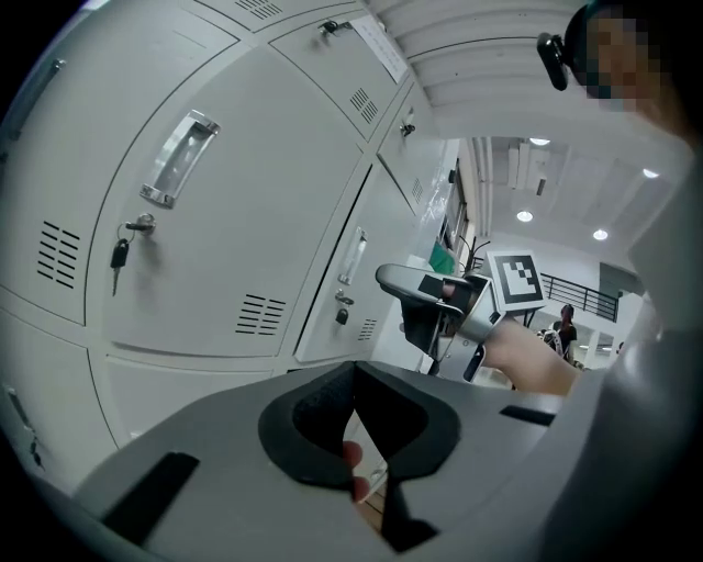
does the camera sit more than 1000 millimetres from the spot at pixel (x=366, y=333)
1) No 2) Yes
1)
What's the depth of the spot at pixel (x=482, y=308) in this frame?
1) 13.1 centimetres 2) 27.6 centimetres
1)
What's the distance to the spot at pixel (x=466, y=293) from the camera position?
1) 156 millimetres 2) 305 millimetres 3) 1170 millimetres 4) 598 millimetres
1)
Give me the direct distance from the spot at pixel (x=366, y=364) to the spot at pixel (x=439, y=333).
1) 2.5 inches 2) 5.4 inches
2)
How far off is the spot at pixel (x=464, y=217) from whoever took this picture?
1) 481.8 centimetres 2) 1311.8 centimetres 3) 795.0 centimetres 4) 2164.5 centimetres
1)
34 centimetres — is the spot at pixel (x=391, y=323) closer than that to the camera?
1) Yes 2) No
2)
